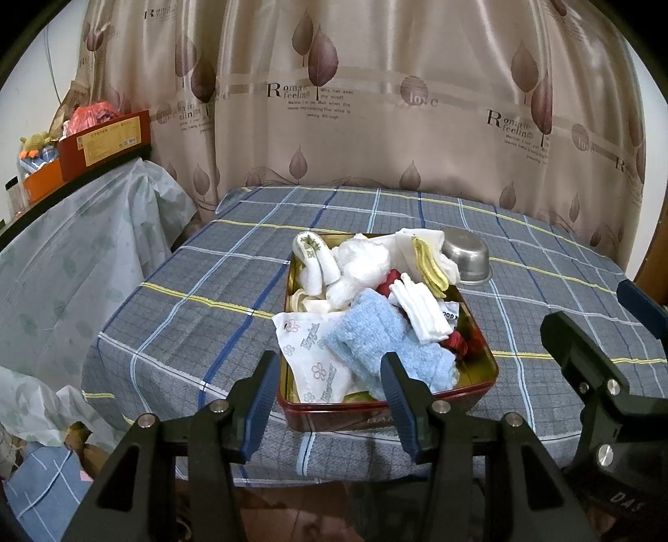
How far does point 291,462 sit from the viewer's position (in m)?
0.17

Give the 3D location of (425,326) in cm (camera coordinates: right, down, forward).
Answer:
(7.4, 3.0, 18.8)

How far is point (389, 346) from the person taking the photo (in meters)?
0.19

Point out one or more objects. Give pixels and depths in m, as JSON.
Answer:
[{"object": "printed tissue pack", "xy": [317, 355], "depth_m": 0.192}, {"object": "white plastic bag", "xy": [363, 262], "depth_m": 0.245}, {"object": "yellow-edged cloth", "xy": [430, 267], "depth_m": 0.228}, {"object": "light blue towel", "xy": [375, 338], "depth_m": 0.187}, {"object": "steel bowl", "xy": [467, 260], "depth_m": 0.334}, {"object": "red tin box", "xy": [476, 394], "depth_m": 0.167}]

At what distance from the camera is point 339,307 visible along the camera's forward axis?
248 mm

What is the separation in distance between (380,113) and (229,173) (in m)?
0.41

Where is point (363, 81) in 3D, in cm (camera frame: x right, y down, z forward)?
(7.4, -44.7, 41.8)

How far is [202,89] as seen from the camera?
0.43m

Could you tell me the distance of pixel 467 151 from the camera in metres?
0.49

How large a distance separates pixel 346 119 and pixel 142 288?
0.53 metres

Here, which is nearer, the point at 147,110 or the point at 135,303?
the point at 135,303

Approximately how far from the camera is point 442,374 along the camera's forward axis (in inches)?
6.87

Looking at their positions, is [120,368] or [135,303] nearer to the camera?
[120,368]

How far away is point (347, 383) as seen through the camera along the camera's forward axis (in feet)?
0.65

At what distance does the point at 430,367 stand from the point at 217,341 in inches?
8.15

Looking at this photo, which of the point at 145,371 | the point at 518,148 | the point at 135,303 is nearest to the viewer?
the point at 145,371

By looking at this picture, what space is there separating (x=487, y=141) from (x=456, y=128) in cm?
8.7

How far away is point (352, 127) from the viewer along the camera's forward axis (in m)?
0.51
